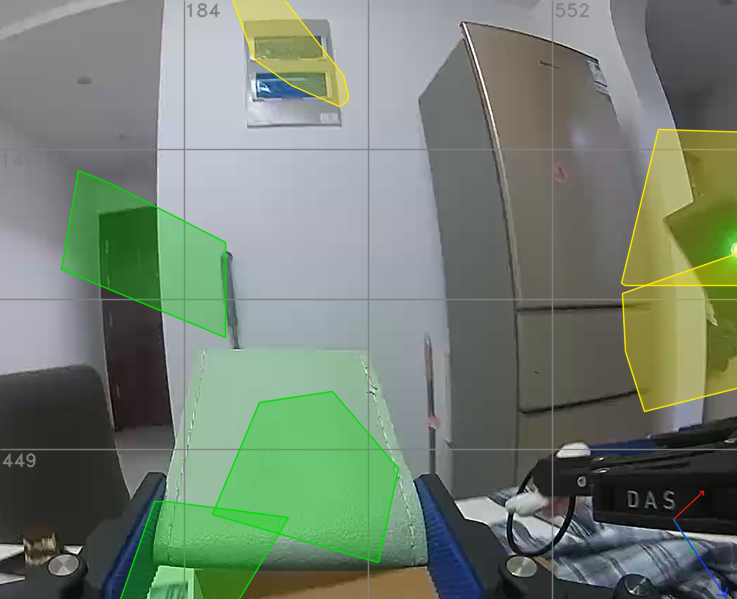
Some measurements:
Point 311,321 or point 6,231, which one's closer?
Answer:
point 311,321
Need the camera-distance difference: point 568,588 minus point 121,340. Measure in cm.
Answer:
-353 centimetres
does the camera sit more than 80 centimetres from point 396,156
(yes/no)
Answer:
yes
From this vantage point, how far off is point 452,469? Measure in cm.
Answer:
146 centimetres
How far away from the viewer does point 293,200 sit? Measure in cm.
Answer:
141 centimetres
